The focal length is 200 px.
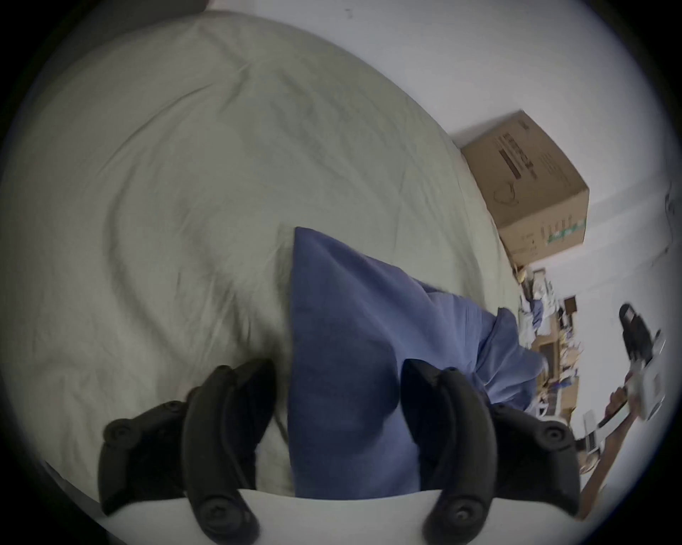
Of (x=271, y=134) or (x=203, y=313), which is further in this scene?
(x=271, y=134)

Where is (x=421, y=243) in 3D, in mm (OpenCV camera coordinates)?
(91, -35, 218)

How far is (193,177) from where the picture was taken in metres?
0.096

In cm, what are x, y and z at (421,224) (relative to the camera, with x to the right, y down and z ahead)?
(10.0, -6.1, 23.3)

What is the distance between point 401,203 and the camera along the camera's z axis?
21.9 centimetres

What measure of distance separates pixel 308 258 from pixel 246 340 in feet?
0.196

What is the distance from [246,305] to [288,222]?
6.0 cm

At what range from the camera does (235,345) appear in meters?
0.090

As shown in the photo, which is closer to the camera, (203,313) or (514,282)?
(203,313)

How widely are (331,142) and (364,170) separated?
0.152 feet

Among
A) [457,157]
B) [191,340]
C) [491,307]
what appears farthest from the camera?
[457,157]

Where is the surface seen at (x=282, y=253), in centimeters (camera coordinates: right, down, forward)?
(-3.6, -1.2, 12.0)

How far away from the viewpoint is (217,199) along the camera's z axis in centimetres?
10.4

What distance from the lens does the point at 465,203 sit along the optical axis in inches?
16.73

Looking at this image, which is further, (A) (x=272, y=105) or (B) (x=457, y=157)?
(B) (x=457, y=157)

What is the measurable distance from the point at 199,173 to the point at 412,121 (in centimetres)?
55.9

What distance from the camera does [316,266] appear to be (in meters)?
0.122

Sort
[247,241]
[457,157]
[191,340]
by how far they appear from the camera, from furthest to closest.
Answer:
[457,157] → [247,241] → [191,340]

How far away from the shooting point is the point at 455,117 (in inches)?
29.11

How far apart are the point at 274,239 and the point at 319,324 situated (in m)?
0.059

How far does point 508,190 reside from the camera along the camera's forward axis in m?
0.640

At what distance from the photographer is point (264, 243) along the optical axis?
11.5cm

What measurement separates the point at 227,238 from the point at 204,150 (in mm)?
74
